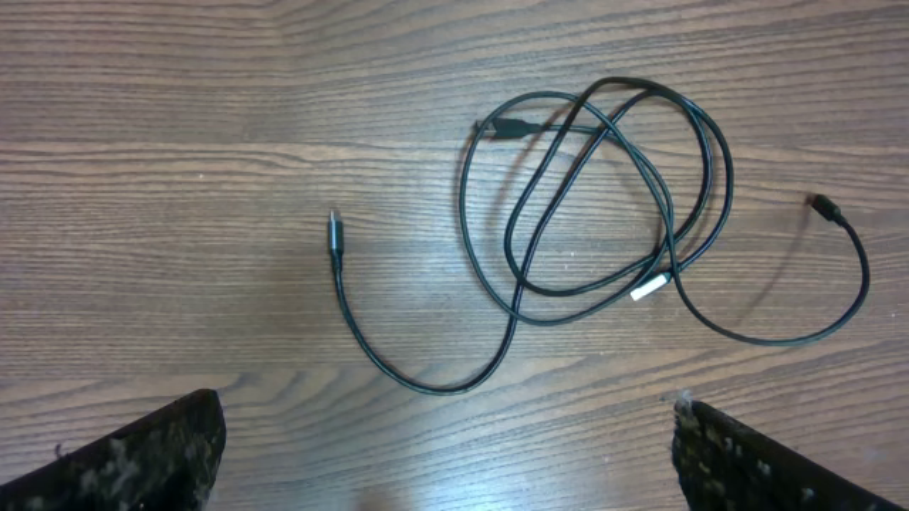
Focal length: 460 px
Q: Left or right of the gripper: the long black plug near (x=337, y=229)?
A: Left, as far as I can tell.
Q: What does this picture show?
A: Loosely coiled black cables with plugs on their ends lie on a brown wood-grain surface, with two dark gripper fingers at the bottom corners.
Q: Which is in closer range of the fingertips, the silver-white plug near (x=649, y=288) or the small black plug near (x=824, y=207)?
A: The silver-white plug is the closer one.
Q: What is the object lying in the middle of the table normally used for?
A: Connecting electronic devices
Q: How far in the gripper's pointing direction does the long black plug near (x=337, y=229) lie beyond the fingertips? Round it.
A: About 23 cm.
